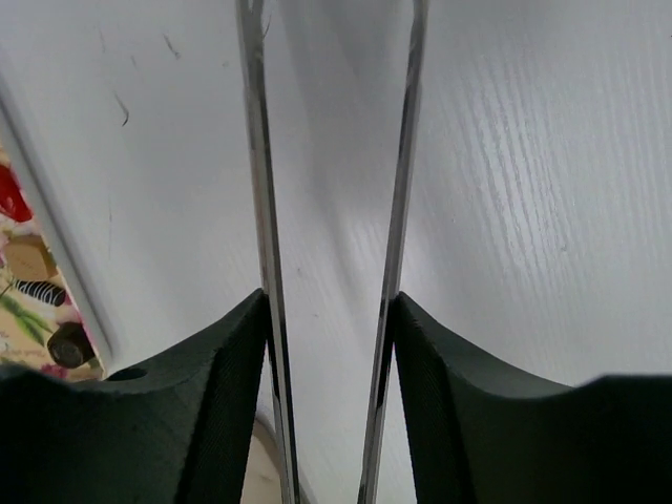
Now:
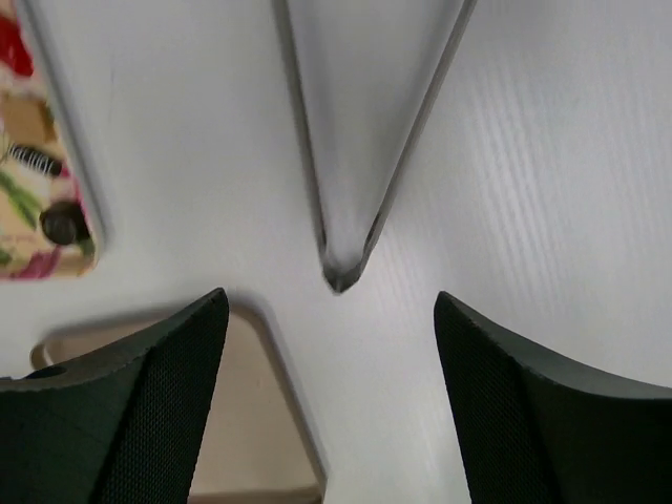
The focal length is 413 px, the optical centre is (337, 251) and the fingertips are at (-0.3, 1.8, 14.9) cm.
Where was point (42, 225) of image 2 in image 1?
[50, 350]
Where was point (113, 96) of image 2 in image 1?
[111, 233]
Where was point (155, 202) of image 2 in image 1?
[157, 324]
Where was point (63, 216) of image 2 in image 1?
[69, 342]
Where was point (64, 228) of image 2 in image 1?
[71, 354]
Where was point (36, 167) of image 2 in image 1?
[41, 297]
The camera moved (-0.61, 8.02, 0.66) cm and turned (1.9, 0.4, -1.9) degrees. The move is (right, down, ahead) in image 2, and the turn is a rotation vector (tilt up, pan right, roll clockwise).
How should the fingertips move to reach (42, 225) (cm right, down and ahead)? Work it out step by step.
Same point in image 1: (50, 350)
Lens distortion: small
Without the rotation = (50, 350) rotated by (-1.9, -0.4, 1.9) degrees = (40, 355)
Parallax in y = 355 - 225 = 130 px
Pixels from centre = 355 - 251 = 104 px
Depth = (focal length * move down - pixels from centre * move ahead) / parallax = (413 * 8.02 - 104 * 0.66) / 130 = (3312.26 - 68.64) / 130 = 3243.62 / 130 = 25.0 cm
Right of the camera ≈ -18.2 cm
Down from the camera ≈ -1.6 cm
From the fingertips = (right, down, depth) - fingertips = (-18.2, -1.6, 25.0) - (-0.3, 1.8, 14.9) = (-17.9, -3.4, 10.1) cm
Between the fingers? no
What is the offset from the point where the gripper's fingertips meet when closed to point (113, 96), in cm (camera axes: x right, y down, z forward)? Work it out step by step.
Same point in image 1: (111, 233)
Lens distortion: small
Without the rotation = (111, 233) rotated by (-1.9, -0.4, 1.9) degrees = (108, 239)
Parallax in y = 239 - 96 = 143 px
Pixels from centre = 239 - 251 = -12 px
Depth = (focal length * move down - pixels from centre * move ahead) / parallax = (413 * 8.02 - (-12) * 0.66) / 143 = (3312.26 - (-7.92)) / 143 = 3320.18 / 143 = 23.2 cm
Right of the camera ≈ -12.7 cm
Down from the camera ≈ -8.9 cm
From the fingertips = (right, down, depth) - fingertips = (-12.7, -8.9, 23.2) - (-0.3, 1.8, 14.9) = (-12.4, -10.7, 8.3) cm
Between the fingers? no
